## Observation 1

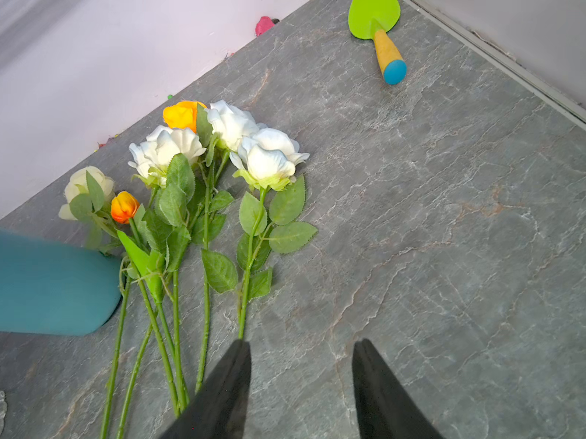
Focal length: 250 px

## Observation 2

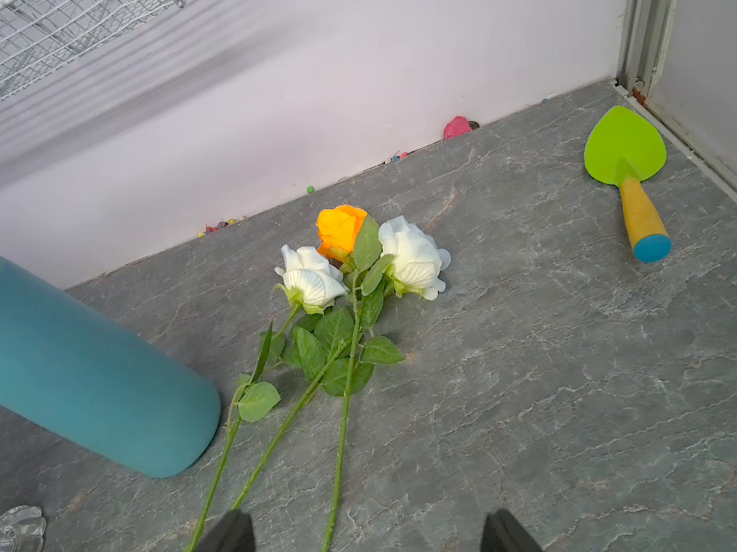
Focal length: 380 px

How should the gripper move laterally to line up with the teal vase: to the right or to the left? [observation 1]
Left

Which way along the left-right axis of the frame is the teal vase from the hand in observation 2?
Left

